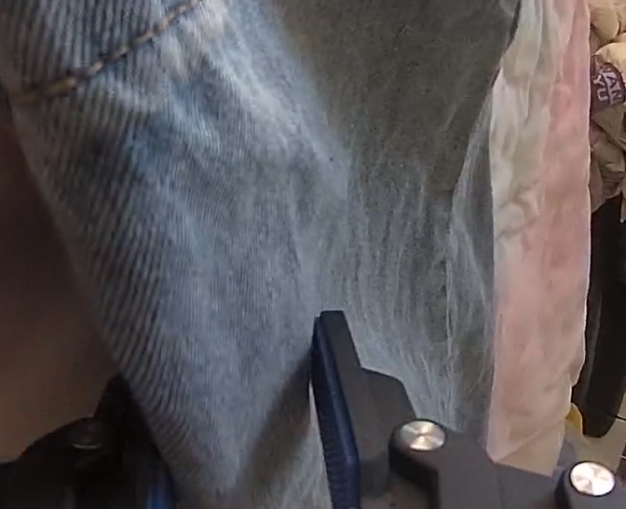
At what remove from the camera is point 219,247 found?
0.089 m

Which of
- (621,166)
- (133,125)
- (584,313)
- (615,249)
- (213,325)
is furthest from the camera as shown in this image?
(615,249)

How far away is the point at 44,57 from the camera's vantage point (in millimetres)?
58

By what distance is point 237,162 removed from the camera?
3.49 inches

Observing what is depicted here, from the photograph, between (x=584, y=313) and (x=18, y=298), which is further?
(x=584, y=313)

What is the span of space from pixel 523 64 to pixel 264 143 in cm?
32.0

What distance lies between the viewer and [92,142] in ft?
0.219

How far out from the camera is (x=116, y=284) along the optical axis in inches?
2.99

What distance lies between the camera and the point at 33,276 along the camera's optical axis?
0.097 meters

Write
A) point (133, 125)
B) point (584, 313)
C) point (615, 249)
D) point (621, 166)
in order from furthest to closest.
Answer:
1. point (615, 249)
2. point (621, 166)
3. point (584, 313)
4. point (133, 125)

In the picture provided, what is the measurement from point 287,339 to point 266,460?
2.7cm

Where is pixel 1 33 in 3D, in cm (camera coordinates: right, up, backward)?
(-3.6, 2.5, -5.5)

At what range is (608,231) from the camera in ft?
5.856

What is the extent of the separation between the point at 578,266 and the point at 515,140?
0.336 meters

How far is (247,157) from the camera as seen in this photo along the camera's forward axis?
9.1cm

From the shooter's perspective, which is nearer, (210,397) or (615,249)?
(210,397)

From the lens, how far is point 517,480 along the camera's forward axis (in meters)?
0.079

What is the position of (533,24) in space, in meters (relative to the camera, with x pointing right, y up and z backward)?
(0.156, 0.152, -0.349)

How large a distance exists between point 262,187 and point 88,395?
0.059 m

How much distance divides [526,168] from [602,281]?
1.770 metres

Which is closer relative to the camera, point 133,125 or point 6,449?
point 133,125

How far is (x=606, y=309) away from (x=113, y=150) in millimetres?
2087

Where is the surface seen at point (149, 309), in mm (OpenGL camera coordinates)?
(-23, -8, -79)
